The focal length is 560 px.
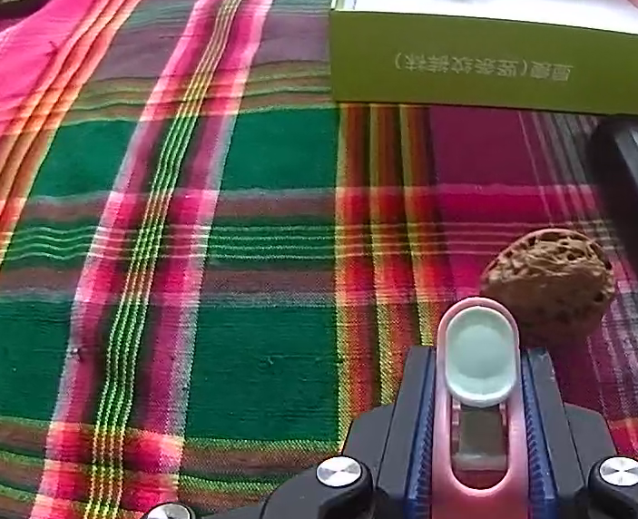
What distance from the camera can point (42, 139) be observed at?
0.652 ft

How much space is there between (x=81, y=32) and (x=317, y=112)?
0.148 meters

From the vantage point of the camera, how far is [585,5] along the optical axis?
22.8 cm

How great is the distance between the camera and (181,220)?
6.56 inches

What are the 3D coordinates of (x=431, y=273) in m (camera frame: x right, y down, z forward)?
(0.030, 0.004, 0.147)

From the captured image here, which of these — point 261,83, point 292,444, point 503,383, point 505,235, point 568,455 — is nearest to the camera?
point 568,455

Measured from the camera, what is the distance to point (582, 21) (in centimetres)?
21.9

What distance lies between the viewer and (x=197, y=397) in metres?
0.133

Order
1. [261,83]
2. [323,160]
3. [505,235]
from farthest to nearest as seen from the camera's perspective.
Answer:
[261,83], [323,160], [505,235]

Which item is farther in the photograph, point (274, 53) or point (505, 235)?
point (274, 53)

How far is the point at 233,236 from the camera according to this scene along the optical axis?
161 millimetres

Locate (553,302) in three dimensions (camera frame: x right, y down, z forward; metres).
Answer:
(0.050, 0.010, 0.112)

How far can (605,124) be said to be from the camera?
15.2cm

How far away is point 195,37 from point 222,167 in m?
0.088

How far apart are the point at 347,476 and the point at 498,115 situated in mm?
144

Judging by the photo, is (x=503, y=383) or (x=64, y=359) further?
(x=64, y=359)

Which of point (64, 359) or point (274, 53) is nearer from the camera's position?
point (64, 359)

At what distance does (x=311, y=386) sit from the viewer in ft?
0.432

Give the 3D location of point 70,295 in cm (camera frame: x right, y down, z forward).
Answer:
(-7.5, 1.1, 15.4)

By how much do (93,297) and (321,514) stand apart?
106mm

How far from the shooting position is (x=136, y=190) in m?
0.177

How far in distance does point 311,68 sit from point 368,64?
0.124 ft

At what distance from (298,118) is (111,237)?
0.075 metres
